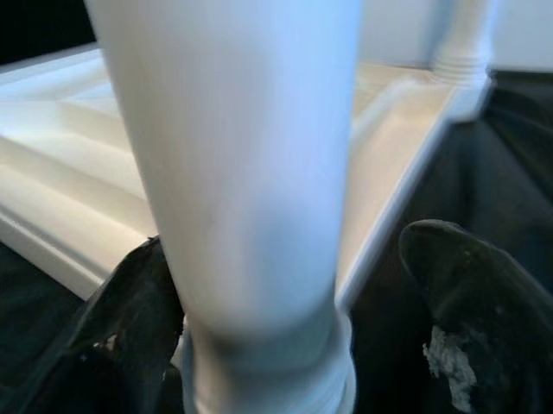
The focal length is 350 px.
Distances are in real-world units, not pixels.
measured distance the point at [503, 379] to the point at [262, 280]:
4.6cm
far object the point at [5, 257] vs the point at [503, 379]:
the point at [5, 257]
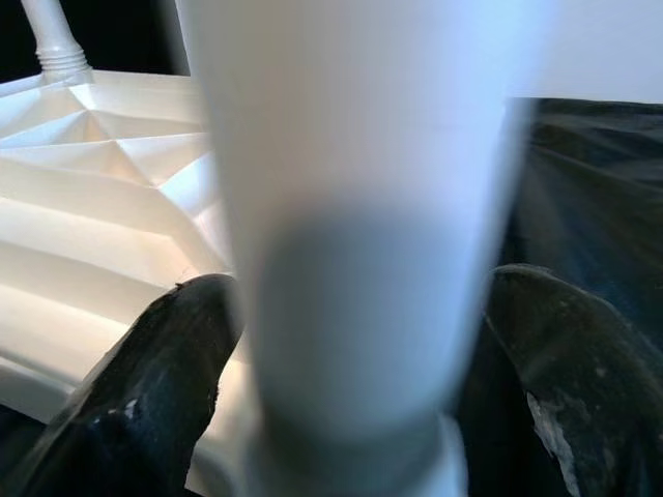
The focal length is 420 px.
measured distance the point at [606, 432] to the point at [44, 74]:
54.3cm
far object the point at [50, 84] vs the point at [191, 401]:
the point at [50, 84]
